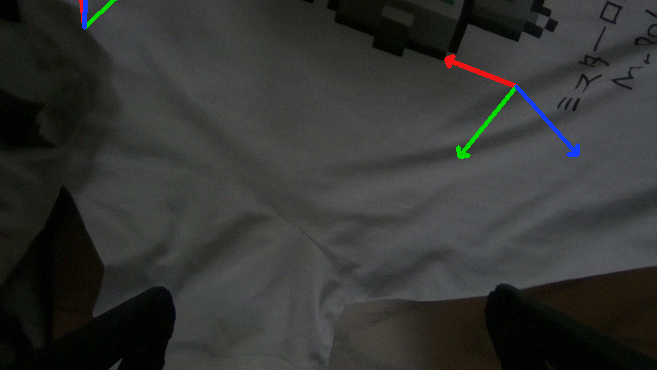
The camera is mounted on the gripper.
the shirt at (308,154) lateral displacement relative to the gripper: 14 mm to the left
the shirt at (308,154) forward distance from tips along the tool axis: 130 mm
